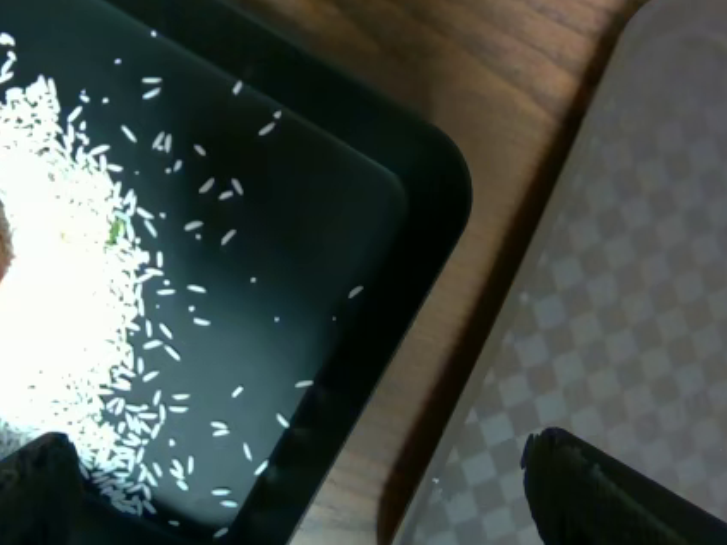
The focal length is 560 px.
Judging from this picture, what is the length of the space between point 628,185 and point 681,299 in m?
0.05

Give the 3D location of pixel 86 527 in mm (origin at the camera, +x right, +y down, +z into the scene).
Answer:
(-101, 93, 192)

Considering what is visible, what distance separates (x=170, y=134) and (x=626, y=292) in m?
0.20

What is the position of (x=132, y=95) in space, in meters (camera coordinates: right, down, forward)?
(-0.086, -0.066, 0.199)

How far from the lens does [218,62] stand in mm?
202

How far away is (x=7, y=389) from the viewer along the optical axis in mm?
192

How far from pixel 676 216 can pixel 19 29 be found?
0.27m

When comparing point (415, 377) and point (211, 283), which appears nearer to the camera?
point (211, 283)

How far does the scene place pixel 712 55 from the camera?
0.25 meters

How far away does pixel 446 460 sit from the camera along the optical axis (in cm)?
23.3

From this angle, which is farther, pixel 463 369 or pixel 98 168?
pixel 463 369

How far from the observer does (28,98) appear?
0.623 feet

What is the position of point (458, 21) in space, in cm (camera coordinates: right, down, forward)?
(3.8, -10.2, 22.9)

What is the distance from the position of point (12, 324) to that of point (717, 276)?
28.8 cm

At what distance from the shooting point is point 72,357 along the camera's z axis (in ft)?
0.65

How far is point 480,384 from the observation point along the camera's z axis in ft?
0.77

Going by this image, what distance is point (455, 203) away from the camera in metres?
0.19

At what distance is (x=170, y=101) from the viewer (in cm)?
20.2

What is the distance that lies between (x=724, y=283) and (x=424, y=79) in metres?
0.16

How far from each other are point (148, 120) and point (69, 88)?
3.1 centimetres
